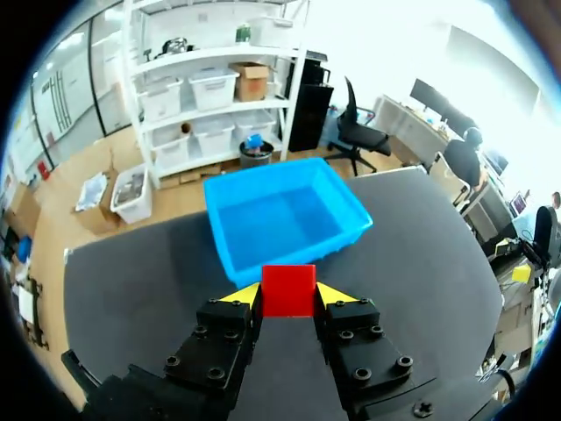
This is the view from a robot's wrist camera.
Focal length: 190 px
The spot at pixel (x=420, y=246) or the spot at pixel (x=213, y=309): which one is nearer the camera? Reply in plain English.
The spot at pixel (x=213, y=309), I think.
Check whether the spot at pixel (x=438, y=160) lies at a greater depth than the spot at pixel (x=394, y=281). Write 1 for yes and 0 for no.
1
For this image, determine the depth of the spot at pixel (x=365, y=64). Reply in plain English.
1495 mm.
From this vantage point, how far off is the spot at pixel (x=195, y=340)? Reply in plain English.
Looks like 56 mm.
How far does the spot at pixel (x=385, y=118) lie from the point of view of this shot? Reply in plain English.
About 2210 mm from the camera.
